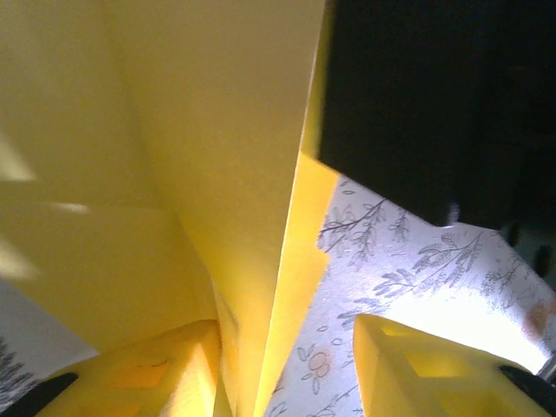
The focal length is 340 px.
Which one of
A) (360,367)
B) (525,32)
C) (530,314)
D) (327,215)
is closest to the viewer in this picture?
(525,32)

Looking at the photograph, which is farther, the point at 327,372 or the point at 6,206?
the point at 327,372

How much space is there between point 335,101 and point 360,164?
1.5 centimetres

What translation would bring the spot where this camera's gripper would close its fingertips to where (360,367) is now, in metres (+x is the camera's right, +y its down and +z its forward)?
(0.019, 0.007, -0.005)

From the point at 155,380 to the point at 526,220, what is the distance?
8.5 cm

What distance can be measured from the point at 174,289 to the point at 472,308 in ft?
0.600

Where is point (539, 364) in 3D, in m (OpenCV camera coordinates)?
(0.211, 0.127, 0.274)

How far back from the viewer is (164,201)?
0.102 meters

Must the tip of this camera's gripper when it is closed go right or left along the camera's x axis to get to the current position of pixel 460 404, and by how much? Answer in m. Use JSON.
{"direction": "right", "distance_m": 0.030}

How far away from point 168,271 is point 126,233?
0.018 metres

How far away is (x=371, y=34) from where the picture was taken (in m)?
0.069

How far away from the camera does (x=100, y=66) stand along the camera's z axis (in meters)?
0.088

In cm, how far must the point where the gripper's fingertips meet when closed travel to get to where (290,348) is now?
4.7

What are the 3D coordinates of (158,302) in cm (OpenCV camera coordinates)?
(-3.9, 3.0, 10.6)

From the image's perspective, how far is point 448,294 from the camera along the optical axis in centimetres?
18.9

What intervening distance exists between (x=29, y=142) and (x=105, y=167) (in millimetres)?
18

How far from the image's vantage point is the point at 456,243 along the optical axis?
0.605 ft

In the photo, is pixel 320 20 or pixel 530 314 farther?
pixel 530 314

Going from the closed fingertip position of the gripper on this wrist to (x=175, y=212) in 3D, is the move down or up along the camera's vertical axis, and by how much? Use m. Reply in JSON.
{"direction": "up", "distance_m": 0.033}

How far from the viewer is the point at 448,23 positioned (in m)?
0.064

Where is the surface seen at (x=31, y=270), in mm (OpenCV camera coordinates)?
(-65, 16, 88)

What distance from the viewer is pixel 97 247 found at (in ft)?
0.311

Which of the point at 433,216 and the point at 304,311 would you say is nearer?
the point at 433,216

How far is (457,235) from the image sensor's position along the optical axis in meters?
0.184

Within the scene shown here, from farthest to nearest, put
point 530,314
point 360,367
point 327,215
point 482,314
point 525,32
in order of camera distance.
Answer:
1. point 530,314
2. point 482,314
3. point 327,215
4. point 360,367
5. point 525,32

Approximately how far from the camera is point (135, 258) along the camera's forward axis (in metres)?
0.100

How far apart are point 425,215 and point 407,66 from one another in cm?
3.2
